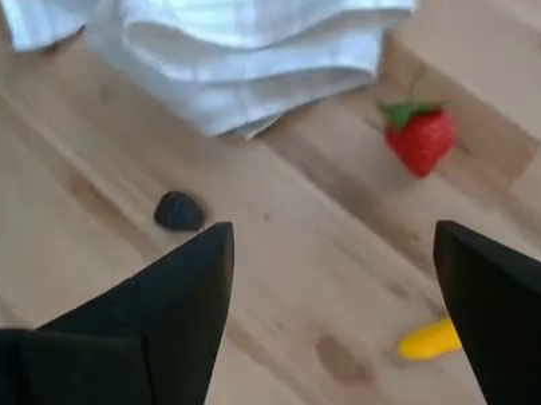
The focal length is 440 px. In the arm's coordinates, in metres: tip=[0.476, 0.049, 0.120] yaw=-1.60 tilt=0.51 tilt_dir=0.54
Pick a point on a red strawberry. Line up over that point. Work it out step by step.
Red strawberry: at (419, 128)
Going straight down, the gripper lands at: (388, 213)
Gap right in the image ≈ 0.018 m
Gap up in the image ≈ 0.041 m
Image right, in the arm's axes = (cos(yaw), sin(yaw)) = (cos(-1.60), sin(-1.60)) = (-0.029, -1.000)
Image up, in the arm's axes = (-sin(yaw), cos(yaw)) = (1.000, -0.029)
Move = gap right × image right + gap up × image up = 0.018 × (-0.029, -1.000) + 0.041 × (1.000, -0.029) = (0.040, -0.019) m
Goal = tip + move = (0.476, 0.049) + (0.040, -0.019) = (0.516, 0.030) m
Distance to move = √(0.040² + (-0.019)²) = 0.044 m
Lined up to begin with (within 0.02 m)? 0.044 ≥ 0.02, so no
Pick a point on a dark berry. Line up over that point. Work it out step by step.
Dark berry: at (178, 215)
Going straight down, the gripper lands at: (388, 213)
Gap right in the image ≈ -0.111 m
Gap up in the image ≈ -0.001 m
Image right, in the arm's axes = (cos(yaw), sin(yaw)) = (cos(-1.60), sin(-1.60)) = (-0.029, -1.000)
Image up, in the arm's axes = (-sin(yaw), cos(yaw)) = (1.000, -0.029)
Move = gap right × image right + gap up × image up = -0.111 × (-0.029, -1.000) + (-0.001) × (1.000, -0.029) = (0.002, 0.111) m
Goal = tip + move = (0.476, 0.049) + (0.002, 0.111) = (0.478, 0.160) m
Distance to move = √(0.002² + 0.111²) = 0.111 m
Lined up to begin with (within 0.02 m)? 0.111 ≥ 0.02, so no
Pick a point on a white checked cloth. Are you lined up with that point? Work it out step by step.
White checked cloth: at (239, 12)
Going straight down, the gripper lands at: (388, 213)
Gap right in the image ≈ -0.072 m
Gap up in the image ≈ 0.105 m
Image right, in the arm's axes = (cos(yaw), sin(yaw)) = (cos(-1.60), sin(-1.60)) = (-0.029, -1.000)
Image up, in the arm's axes = (-sin(yaw), cos(yaw)) = (1.000, -0.029)
Move = gap right × image right + gap up × image up = -0.072 × (-0.029, -1.000) + 0.105 × (1.000, -0.029) = (0.107, 0.069) m
Goal = tip + move = (0.476, 0.049) + (0.107, 0.069) = (0.583, 0.118) m
Distance to move = √(0.107² + 0.069²) = 0.127 m
Lined up (within 0.02 m)? 0.127 ≥ 0.02, so no
